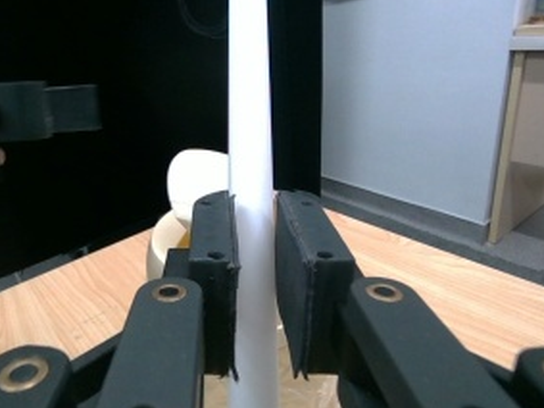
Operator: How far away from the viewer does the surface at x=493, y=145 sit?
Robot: 148.1 cm
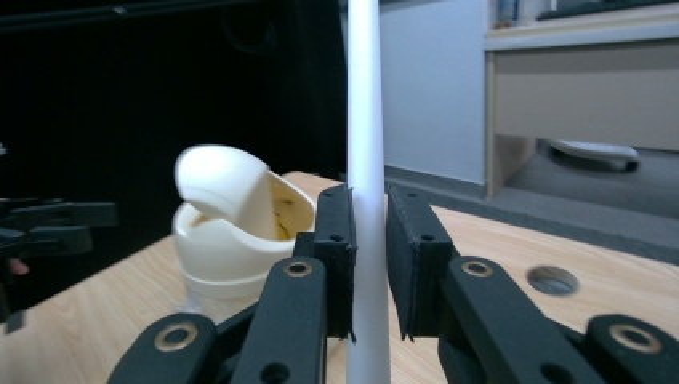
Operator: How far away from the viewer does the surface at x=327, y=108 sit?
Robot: 162.5 cm
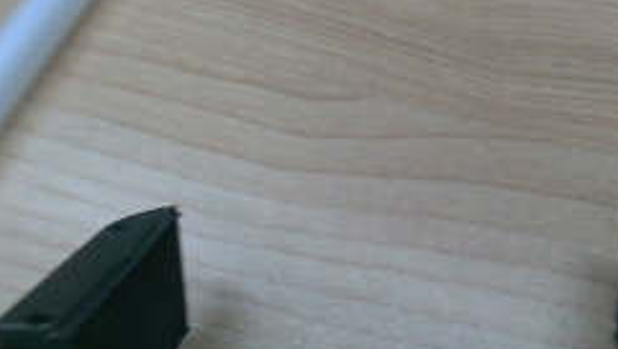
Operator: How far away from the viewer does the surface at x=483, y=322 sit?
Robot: 10.7 cm
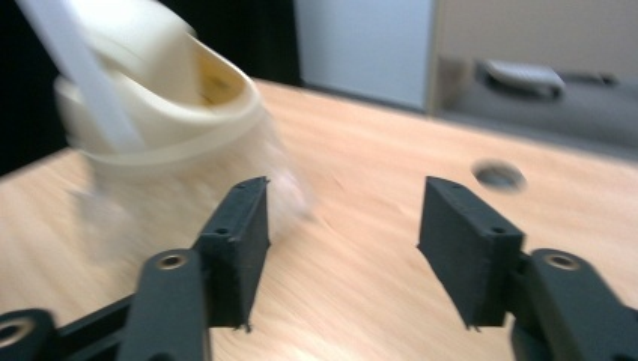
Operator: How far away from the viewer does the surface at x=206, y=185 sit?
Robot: 22.1 cm
